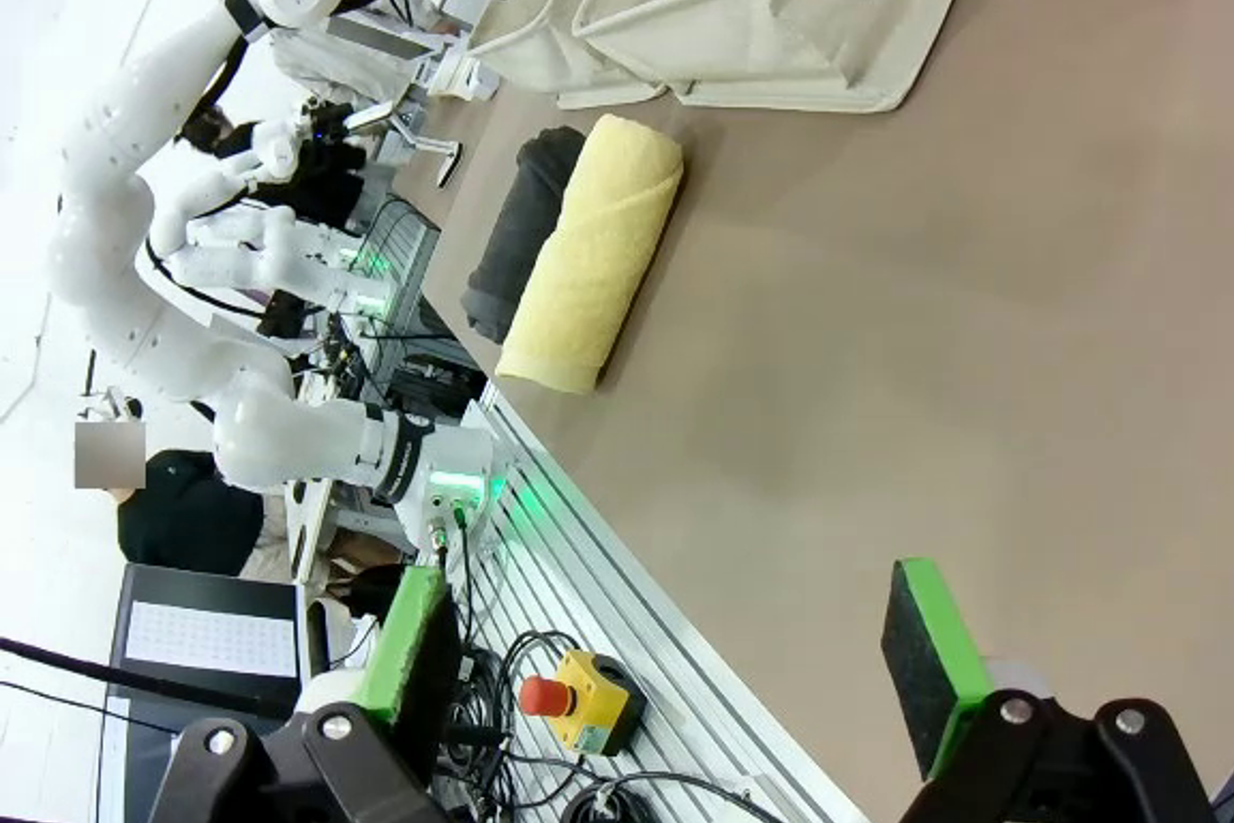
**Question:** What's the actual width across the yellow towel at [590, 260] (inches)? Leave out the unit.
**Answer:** 3.2

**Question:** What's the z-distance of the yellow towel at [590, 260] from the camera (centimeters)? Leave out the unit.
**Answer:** 56.6

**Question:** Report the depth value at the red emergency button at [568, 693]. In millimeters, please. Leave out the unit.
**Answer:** 661

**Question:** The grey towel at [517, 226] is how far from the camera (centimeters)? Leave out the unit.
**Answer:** 69.2

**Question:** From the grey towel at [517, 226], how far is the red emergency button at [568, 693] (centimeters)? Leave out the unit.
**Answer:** 42.9

